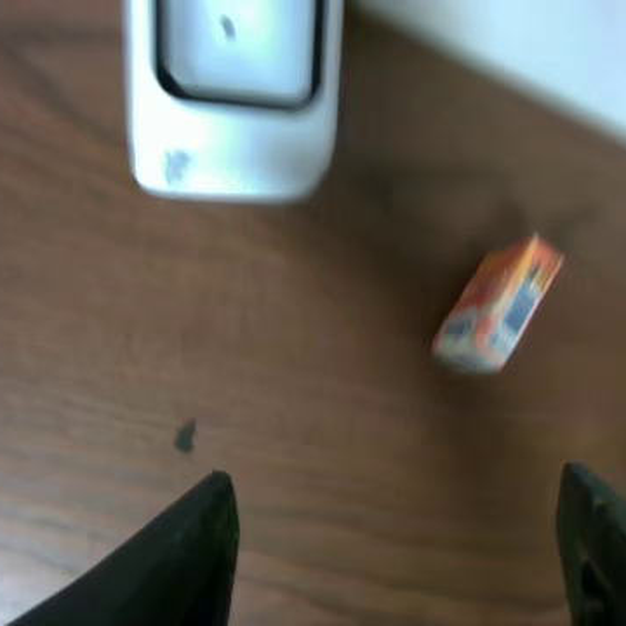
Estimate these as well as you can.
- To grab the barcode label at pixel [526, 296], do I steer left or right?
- I'd say right.
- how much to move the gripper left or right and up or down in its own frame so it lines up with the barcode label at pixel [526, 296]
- Go 74 mm to the right and 51 mm down.
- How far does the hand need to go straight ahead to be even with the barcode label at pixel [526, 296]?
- About 215 mm.
